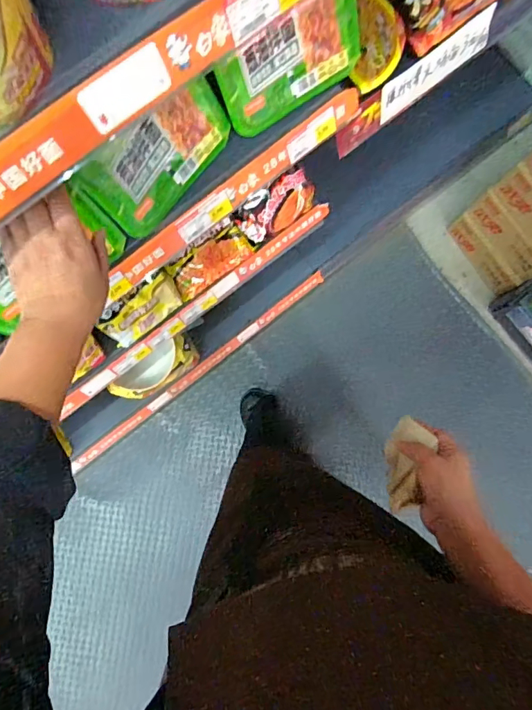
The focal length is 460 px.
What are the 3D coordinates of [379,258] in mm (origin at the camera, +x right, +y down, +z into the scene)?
(366, -308, 1468)

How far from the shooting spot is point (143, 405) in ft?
4.09

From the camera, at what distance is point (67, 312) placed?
383mm

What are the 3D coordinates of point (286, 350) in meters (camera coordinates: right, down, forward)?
(0.068, -0.015, 1.512)

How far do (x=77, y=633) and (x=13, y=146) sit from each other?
1462 millimetres

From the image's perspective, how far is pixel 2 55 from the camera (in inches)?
10.41

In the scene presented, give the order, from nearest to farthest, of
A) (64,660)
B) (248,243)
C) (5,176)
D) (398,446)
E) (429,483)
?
(5,176)
(429,483)
(398,446)
(248,243)
(64,660)

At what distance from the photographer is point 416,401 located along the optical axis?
5.507 ft

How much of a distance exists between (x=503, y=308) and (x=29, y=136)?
1.41 metres

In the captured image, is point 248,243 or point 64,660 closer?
point 248,243

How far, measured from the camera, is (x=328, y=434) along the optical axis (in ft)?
4.68

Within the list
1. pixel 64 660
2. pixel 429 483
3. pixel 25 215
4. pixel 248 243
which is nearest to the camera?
pixel 25 215

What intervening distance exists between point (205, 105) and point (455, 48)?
0.43 m

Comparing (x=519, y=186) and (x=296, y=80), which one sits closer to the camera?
(x=296, y=80)

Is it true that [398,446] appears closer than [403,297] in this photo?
Yes

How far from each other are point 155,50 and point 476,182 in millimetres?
1447

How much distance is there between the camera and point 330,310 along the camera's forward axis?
4.976ft

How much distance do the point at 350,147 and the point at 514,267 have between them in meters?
0.85

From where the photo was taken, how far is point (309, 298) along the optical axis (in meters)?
1.48

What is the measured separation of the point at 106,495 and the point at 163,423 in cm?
27.8

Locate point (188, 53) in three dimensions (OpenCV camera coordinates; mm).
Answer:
(-56, -219, 333)

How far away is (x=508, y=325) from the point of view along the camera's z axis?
1448mm

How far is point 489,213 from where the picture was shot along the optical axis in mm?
1275
